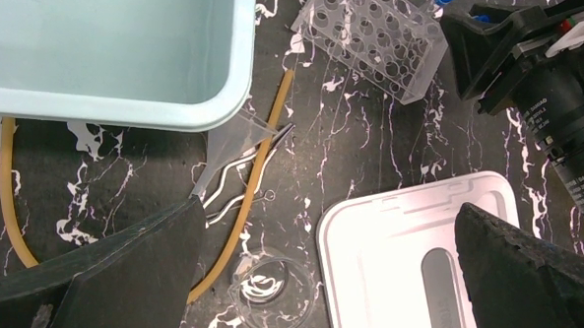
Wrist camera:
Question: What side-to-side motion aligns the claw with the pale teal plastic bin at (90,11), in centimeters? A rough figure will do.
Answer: Left 19 centimeters.

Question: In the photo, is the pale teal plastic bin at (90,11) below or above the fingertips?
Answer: Above.

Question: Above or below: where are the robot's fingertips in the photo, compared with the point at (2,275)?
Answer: Above.

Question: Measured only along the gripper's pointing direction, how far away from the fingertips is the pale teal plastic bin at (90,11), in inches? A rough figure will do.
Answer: 9 inches.

